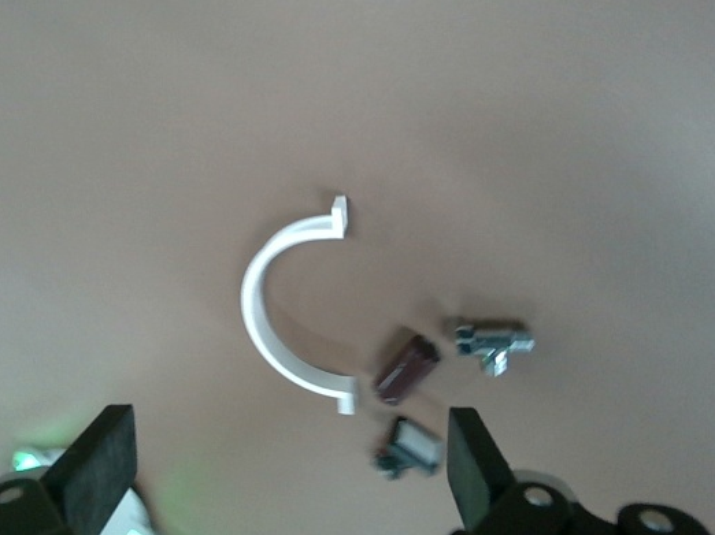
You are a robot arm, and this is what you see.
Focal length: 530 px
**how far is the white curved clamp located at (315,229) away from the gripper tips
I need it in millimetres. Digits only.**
267

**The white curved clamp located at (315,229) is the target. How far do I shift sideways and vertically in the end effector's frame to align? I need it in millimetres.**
3 right, 45 up

